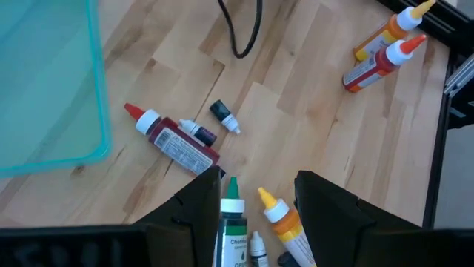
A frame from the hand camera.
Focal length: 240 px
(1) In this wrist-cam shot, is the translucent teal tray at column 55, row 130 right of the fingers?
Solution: No.
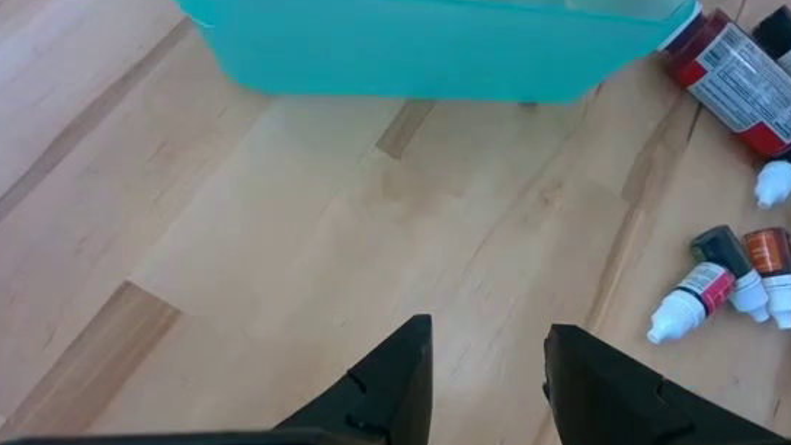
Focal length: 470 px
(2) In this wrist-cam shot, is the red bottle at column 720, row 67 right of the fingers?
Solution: Yes.
